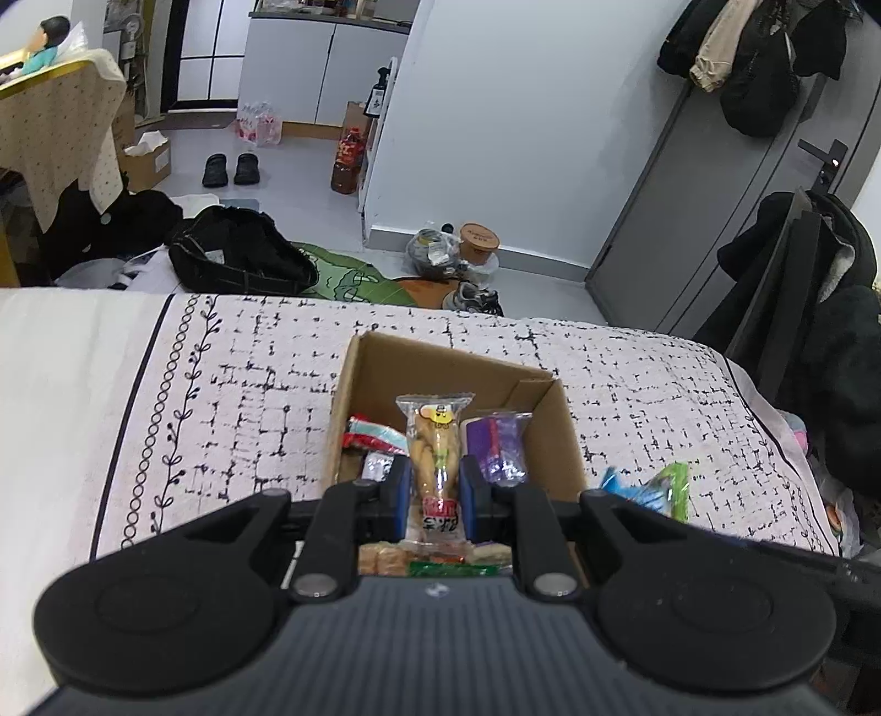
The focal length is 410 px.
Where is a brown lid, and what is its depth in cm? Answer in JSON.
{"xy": [475, 234], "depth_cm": 131.4}
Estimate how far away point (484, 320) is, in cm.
47.8
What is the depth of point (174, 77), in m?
1.859
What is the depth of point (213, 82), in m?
1.989
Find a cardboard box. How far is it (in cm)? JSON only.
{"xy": [384, 366], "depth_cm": 29.5}
